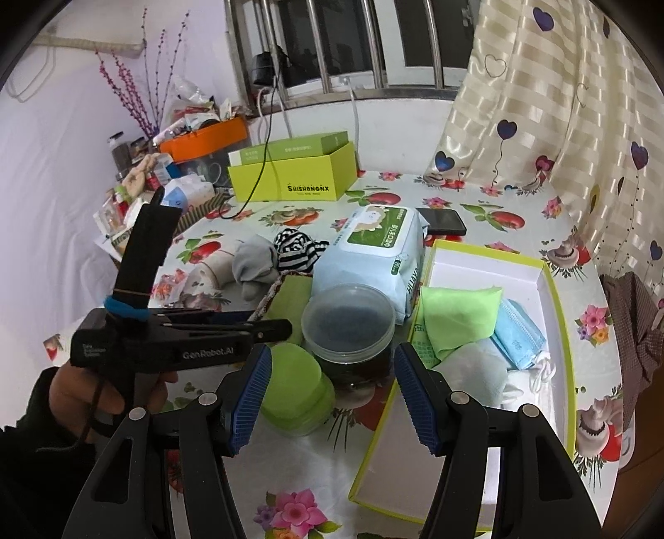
please estimate depth for point (137, 200)
1: 88.2 cm
2: 62.5 cm
2
closer one? point (283, 205) / point (467, 261)
1: point (467, 261)
2: point (283, 205)
1
Who's closer to the camera, point (207, 158) or point (432, 327)?
1: point (432, 327)
2: point (207, 158)
1
Looking at this photo, what's the depth of point (478, 324)?
1: 2.4 cm
2: 19.3 cm
3: 4.8 cm
4: 9.7 cm
2
Estimate depth: point (306, 210).
1: 10.5 cm
2: 22.4 cm
3: 47.8 cm
3
Estimate how far point (467, 261) lies from point (306, 210) in the physical scene.
1: 31.2 cm
2: 18.6 cm
1
